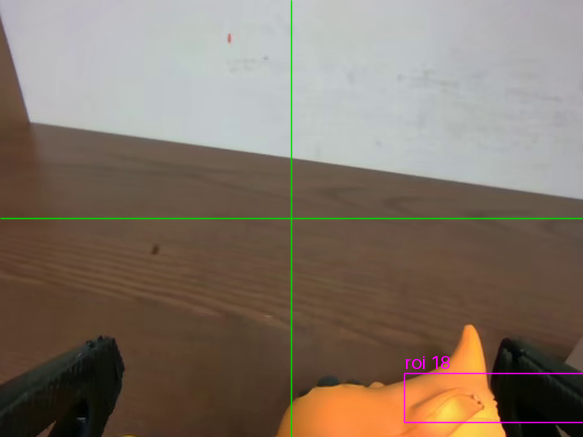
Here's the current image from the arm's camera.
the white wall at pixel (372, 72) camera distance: 0.538 metres
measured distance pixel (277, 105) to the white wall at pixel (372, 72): 0.143 metres
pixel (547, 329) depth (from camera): 0.342 metres
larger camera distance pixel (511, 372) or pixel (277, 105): Pixel (277, 105)
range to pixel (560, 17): 0.469 metres
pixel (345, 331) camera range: 0.324 metres
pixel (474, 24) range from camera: 0.488 metres
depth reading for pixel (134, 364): 0.284 metres
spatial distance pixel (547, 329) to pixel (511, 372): 0.320 metres
